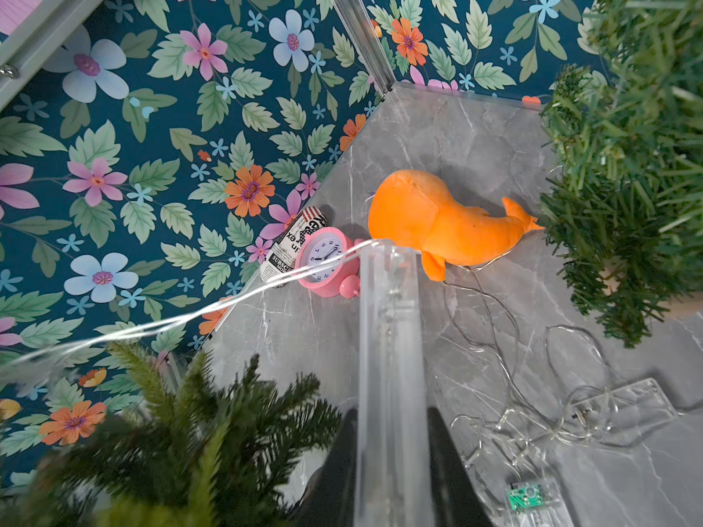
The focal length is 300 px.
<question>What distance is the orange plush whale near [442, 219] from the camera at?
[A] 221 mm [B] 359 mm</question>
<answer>B</answer>
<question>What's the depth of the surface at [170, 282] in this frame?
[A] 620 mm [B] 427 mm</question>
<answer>A</answer>
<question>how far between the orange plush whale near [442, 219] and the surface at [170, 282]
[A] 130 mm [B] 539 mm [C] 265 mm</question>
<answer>B</answer>
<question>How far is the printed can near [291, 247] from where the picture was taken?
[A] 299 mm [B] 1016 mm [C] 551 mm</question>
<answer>C</answer>
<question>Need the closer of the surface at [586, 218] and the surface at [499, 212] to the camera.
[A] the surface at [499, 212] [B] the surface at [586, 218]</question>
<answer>B</answer>
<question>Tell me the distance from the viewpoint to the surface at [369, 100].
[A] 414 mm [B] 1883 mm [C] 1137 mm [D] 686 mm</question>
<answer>D</answer>
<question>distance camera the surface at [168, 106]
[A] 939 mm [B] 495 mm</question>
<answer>B</answer>
